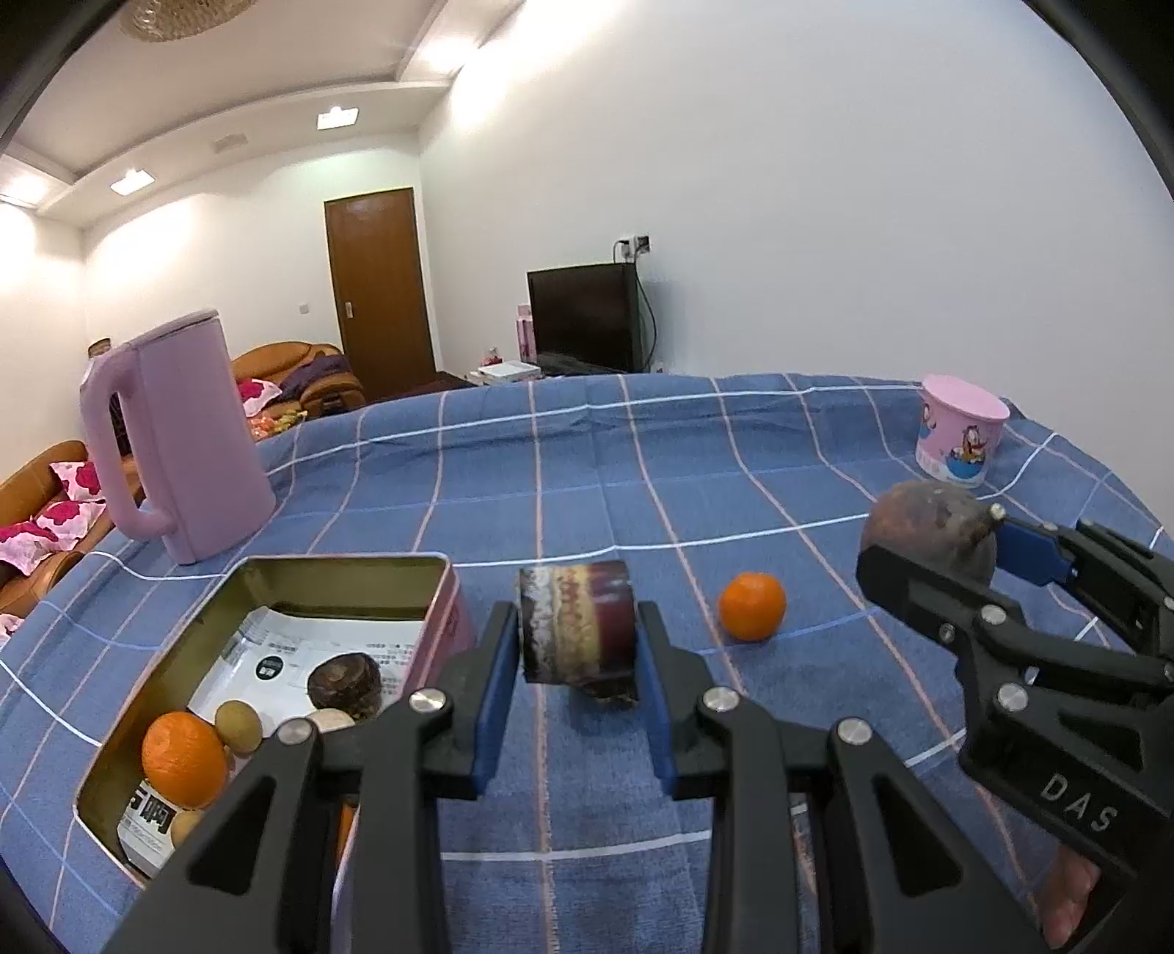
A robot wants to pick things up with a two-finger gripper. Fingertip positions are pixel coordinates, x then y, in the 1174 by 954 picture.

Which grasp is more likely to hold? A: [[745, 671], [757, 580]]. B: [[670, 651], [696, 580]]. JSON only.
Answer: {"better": "A", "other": "misses"}

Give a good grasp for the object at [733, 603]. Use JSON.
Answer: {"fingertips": [[701, 616], [794, 619]]}

